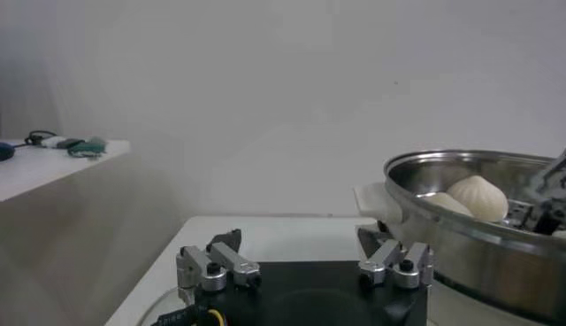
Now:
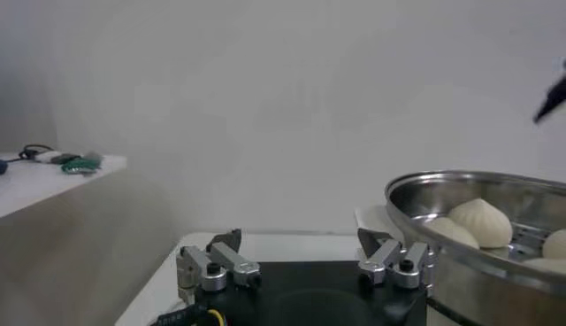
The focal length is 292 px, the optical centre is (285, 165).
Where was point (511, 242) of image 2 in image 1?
[507, 217]
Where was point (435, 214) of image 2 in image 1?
[433, 193]
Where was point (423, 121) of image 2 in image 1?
[422, 103]
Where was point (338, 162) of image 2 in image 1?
[338, 144]
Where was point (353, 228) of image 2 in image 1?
[353, 211]
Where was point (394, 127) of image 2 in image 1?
[394, 109]
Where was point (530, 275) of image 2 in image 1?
[520, 240]
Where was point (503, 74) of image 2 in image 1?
[503, 55]
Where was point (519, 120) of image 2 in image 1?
[518, 101]
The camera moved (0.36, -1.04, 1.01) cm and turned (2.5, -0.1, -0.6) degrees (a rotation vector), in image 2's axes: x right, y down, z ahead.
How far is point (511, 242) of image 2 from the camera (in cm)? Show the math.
In image 1: (507, 217)
Lens distortion: small
Corrected for the turn = (507, 217) rotated by (-2.5, 0.1, 0.6) degrees = (509, 233)
Disparity in y = 233 - 242 = -9 px, too small to triangulate
Depth ≈ 39.0 cm
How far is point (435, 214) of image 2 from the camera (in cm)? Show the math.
In image 1: (433, 193)
Lens distortion: small
Corrected for the turn = (433, 193) rotated by (-2.5, 0.1, 0.6) degrees = (434, 208)
Disparity in y = 208 - 214 = -6 px, too small to triangulate
Depth ≈ 45.1 cm
